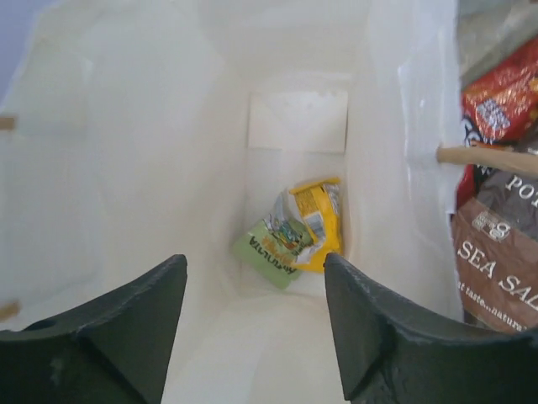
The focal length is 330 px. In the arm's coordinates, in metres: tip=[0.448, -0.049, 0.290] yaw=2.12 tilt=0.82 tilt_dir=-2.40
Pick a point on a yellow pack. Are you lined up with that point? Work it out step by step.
Yellow pack: at (316, 198)
Spot straight below the gripper: (306, 220)
Error right in the picture ≈ 0.011 m
Error up in the picture ≈ 0.026 m
Picture right, in the arm's axes = (cos(yaw), sin(yaw)) = (cos(2.12), sin(2.12)) = (-0.522, 0.853)
Picture up, in the arm's axes = (-sin(yaw), cos(yaw)) = (-0.853, -0.522)
Move = error right * picture right + error up * picture up = 0.011 * (-0.522, 0.853) + 0.026 * (-0.853, -0.522) = (-0.028, -0.004) m
Goal = tip + move = (0.448, -0.049) + (-0.028, -0.004) = (0.420, -0.053) m
Length of the move = sqrt((-0.028)^2 + (-0.004)^2) = 0.028 m
Lined up (within 0.02 m)? 0.028 >= 0.02, so no
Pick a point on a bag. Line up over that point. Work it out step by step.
Bag: at (157, 140)
Spot straight below the gripper: (306, 220)
Error right in the picture ≈ -0.089 m
Error up in the picture ≈ 0.067 m
Picture right, in the arm's axes = (cos(yaw), sin(yaw)) = (cos(2.12), sin(2.12)) = (-0.522, 0.853)
Picture up, in the arm's axes = (-sin(yaw), cos(yaw)) = (-0.853, -0.522)
Move = error right * picture right + error up * picture up = -0.089 * (-0.522, 0.853) + 0.067 * (-0.853, -0.522) = (-0.011, -0.111) m
Goal = tip + move = (0.448, -0.049) + (-0.011, -0.111) = (0.437, -0.160) m
Length of the move = sqrt((-0.011)^2 + (-0.111)^2) = 0.112 m
Already lined up (within 0.02 m)? 0.112 >= 0.02, so no
